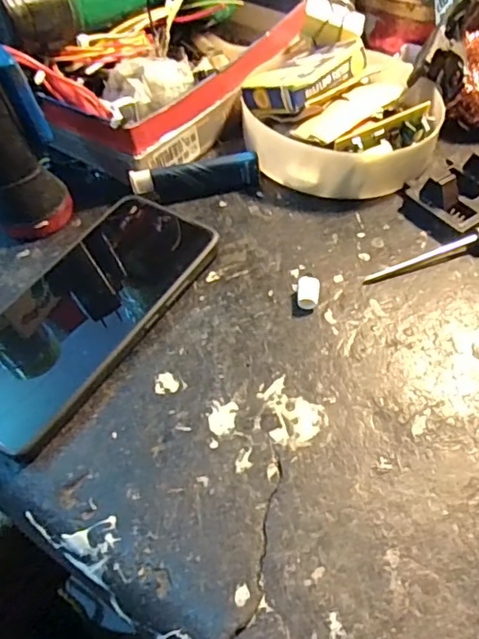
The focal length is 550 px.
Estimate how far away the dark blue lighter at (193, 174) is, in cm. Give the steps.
Edges: (132, 190), (258, 168)
Physical span: about 8.3 cm
Span in pixels = sqrt((258 - 132)^2 + (190 - 168)^2) = 128 px
Depth = focal length * physical span / span in pixels = 550 * 8.3 / 128 = 35.7 cm
